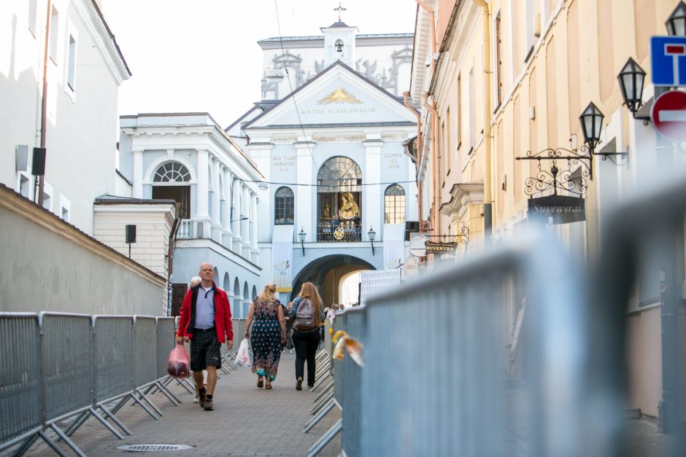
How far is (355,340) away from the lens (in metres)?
5.12

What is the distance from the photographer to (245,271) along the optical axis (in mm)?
50594

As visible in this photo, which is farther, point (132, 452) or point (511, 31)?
point (511, 31)

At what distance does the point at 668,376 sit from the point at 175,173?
141 feet

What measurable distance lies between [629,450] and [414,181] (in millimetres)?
54467

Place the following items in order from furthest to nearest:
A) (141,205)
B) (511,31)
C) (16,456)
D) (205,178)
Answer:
(205,178), (141,205), (511,31), (16,456)

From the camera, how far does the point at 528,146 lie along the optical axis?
14.0 meters

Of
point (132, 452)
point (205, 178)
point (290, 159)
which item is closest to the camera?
point (132, 452)

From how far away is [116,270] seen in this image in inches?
764

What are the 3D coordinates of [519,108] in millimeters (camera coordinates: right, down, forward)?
(2600, -1759, 14844)

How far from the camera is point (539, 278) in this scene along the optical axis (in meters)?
1.40

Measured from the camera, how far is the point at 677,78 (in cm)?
712

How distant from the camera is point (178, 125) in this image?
138ft

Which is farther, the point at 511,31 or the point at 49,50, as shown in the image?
the point at 49,50

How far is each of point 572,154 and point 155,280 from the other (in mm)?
15713

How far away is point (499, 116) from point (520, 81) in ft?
7.08

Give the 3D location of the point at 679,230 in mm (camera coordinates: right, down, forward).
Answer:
(427, 3, 1282)

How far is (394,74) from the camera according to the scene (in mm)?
69562

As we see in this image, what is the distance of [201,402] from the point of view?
11750 mm

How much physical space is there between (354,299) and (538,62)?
45.5m

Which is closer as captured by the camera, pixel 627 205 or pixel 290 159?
pixel 627 205

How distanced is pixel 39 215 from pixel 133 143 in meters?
30.9

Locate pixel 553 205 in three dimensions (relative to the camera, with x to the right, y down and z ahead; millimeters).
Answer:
(2151, -239, 10320)
